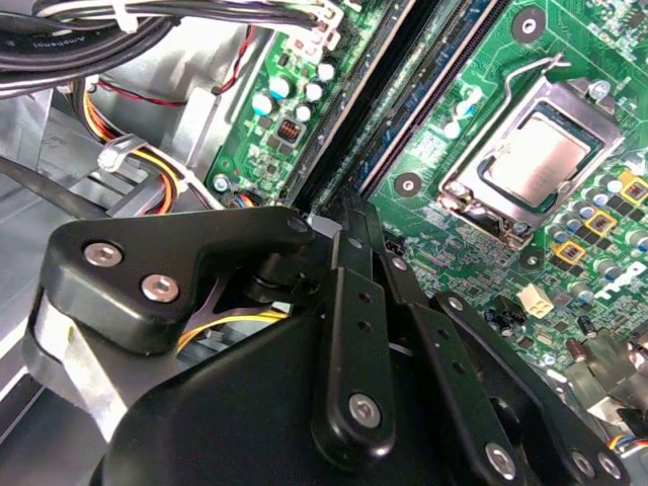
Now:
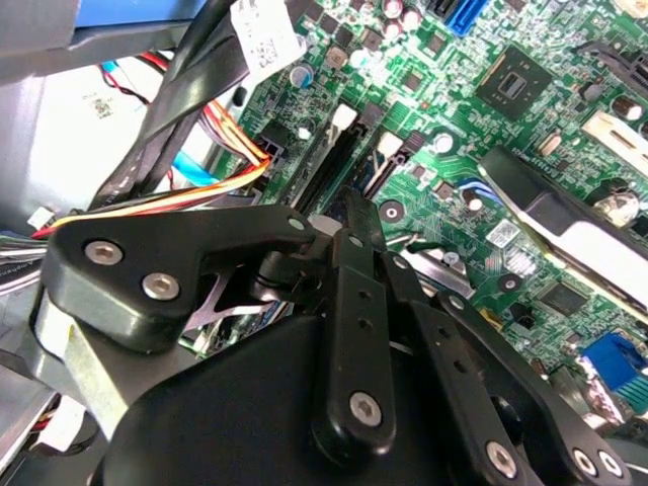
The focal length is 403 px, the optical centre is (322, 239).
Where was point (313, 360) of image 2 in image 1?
on the gripper
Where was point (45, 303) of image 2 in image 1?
on the gripper
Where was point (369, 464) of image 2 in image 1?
on the gripper
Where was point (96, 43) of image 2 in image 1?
out of view
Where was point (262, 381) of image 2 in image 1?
on the gripper
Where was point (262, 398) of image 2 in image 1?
on the gripper
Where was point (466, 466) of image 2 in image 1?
on the gripper
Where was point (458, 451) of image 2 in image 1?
on the gripper
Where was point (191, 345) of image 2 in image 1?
hidden
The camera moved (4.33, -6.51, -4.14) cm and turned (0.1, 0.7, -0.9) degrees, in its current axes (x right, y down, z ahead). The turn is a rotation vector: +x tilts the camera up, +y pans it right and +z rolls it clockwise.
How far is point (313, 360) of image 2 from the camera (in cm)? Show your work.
In image 1: it moves with the camera, so can't triangulate
Depth ~ 7.9 cm
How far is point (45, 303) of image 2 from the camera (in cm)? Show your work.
In image 1: it moves with the camera, so can't triangulate
Depth ~ 7.5 cm
